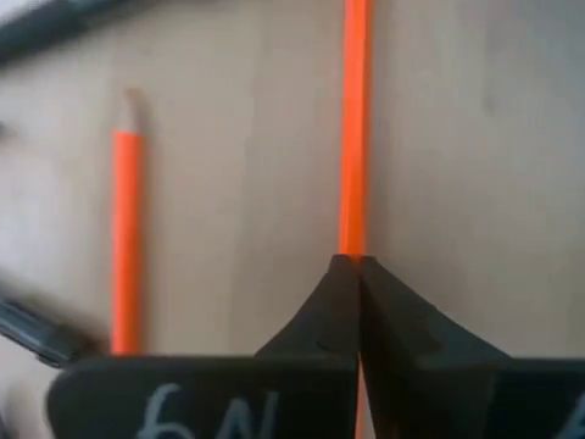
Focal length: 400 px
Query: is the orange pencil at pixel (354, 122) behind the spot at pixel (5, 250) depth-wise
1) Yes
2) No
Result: 2) No
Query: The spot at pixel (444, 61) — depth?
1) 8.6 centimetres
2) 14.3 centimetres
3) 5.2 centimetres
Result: 1) 8.6 centimetres
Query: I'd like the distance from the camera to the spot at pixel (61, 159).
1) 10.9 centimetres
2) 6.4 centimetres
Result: 1) 10.9 centimetres
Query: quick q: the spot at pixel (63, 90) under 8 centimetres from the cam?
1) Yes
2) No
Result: 2) No
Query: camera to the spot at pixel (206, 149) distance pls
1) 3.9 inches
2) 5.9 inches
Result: 1) 3.9 inches
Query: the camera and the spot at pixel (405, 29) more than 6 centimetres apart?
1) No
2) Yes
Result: 2) Yes
